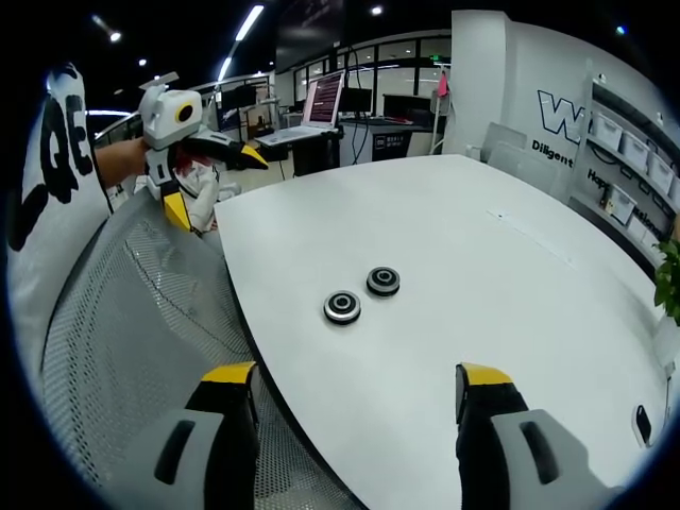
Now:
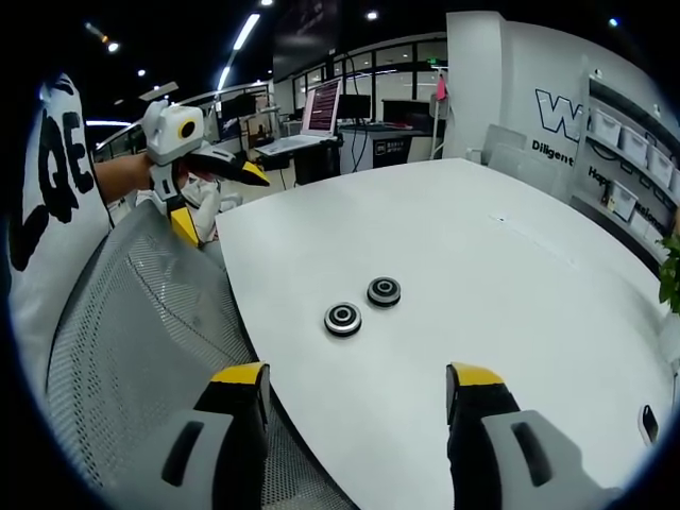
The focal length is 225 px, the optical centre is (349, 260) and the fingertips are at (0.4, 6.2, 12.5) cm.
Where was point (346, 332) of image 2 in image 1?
[345, 320]
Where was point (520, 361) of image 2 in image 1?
[519, 358]
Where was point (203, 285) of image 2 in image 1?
[201, 274]
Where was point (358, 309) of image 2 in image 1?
[358, 298]
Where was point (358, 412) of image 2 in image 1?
[357, 403]
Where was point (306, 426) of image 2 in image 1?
[305, 416]
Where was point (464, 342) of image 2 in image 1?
[463, 337]
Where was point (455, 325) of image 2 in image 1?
[454, 319]
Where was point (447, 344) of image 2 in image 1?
[446, 338]
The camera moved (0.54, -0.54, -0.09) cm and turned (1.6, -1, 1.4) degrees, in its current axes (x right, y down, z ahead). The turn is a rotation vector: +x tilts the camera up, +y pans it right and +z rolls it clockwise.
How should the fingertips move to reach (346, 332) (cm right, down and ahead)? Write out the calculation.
In image 1: (345, 320)
Lens distortion: small
Corrected for the turn = (345, 320) rotated by (-1.6, 1, -1.4) degrees = (350, 327)
Disparity in y = 327 − 332 = -5 px, too small to triangulate
Depth by eye ≈ 23.8 cm
Right of the camera ≈ -0.4 cm
Down from the camera ≈ 7.9 cm
Offset = (right, down, depth) − fingertips = (-0.4, 7.9, 23.8) − (0.4, 6.2, 12.5) = (-0.8, 1.7, 11.3) cm
If I closed now, would that point be between the fingertips? no
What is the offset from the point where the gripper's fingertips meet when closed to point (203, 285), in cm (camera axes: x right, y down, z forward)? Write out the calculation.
In image 1: (201, 274)
Lens distortion: too large to triangulate
Depth by eye ≈ 27.9 cm
Right of the camera ≈ -21.5 cm
Down from the camera ≈ 3.6 cm
Offset = (right, down, depth) − fingertips = (-21.5, 3.6, 27.9) − (0.4, 6.2, 12.5) = (-21.9, -2.6, 15.4) cm
If I closed now, would that point be between the fingertips? no
